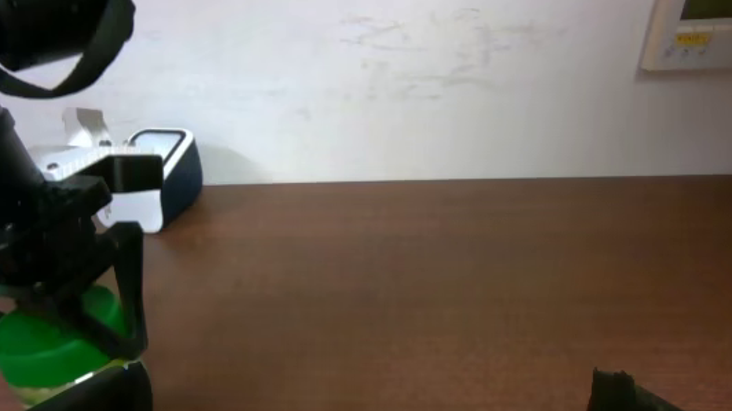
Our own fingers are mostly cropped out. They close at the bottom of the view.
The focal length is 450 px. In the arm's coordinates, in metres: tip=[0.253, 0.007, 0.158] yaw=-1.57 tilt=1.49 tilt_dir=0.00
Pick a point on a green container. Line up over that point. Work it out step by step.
Green container: at (47, 358)
Spot straight below the gripper: below the image
Error right in the image ≈ -0.166 m
Error up in the image ≈ 0.102 m
Image right, in the arm's axes = (cos(yaw), sin(yaw)) = (cos(-1.57), sin(-1.57)) = (0.001, -1.000)
Image up, in the arm's axes = (-sin(yaw), cos(yaw)) = (1.000, 0.001)
Move = error right · image right + error up · image up = -0.166 · (0.001, -1.000) + 0.102 · (1.000, 0.001) = (0.102, 0.166) m
Target = tip + move = (0.253, 0.007) + (0.102, 0.166) = (0.355, 0.173) m
Length of the move = √(0.102² + 0.166²) = 0.195 m
Lined up already (within 0.02 m)? 0.195 ≥ 0.02, so no
